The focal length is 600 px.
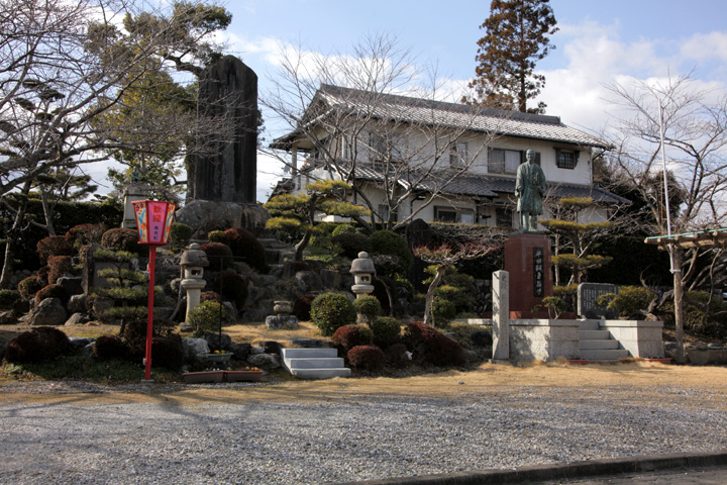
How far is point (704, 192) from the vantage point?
711 inches

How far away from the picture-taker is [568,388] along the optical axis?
9.47 meters

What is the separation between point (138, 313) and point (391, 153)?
1241cm

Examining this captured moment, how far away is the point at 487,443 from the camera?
18.3 ft

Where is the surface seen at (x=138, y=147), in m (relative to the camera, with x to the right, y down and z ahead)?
(-4.01, -1.70, 10.73)

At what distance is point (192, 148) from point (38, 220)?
902cm

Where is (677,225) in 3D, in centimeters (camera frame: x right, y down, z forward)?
(939, -50, 1800)

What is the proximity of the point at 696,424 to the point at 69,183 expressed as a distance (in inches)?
839

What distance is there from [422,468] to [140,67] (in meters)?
8.79

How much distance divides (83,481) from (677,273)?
13.3 m

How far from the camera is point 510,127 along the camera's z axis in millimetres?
27656

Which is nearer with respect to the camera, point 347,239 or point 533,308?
point 533,308

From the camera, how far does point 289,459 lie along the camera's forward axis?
493cm

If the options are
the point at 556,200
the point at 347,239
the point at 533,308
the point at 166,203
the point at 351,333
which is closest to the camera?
the point at 166,203

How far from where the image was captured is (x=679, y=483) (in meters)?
4.84

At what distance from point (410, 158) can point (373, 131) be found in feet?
6.11

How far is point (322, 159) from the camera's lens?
2228cm

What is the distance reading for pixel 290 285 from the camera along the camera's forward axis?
1567 cm

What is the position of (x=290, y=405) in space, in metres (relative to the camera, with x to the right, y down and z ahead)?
(-0.91, 2.03, 7.47)

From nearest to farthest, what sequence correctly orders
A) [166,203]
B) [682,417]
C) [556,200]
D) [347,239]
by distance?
1. [682,417]
2. [166,203]
3. [347,239]
4. [556,200]

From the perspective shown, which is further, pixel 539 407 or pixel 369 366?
pixel 369 366

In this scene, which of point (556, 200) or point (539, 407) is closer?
point (539, 407)

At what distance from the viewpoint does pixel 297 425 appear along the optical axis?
6129mm
